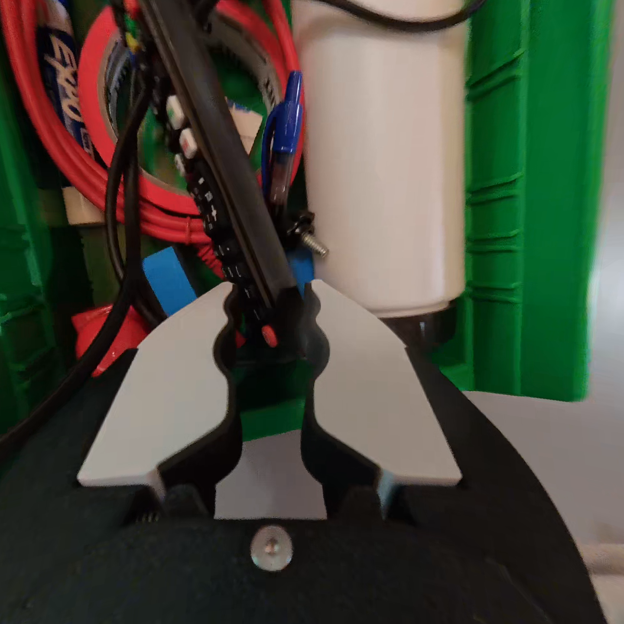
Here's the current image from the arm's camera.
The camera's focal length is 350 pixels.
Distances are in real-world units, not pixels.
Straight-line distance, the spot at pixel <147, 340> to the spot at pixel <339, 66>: 12.8cm.
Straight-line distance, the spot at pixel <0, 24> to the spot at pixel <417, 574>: 20.3cm.
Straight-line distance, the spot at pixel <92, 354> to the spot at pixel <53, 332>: 4.1cm.
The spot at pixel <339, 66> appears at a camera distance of 13.9cm.
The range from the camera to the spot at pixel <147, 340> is 9.2cm.
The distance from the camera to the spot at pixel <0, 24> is 11.7cm.
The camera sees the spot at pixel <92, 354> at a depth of 10.4cm.
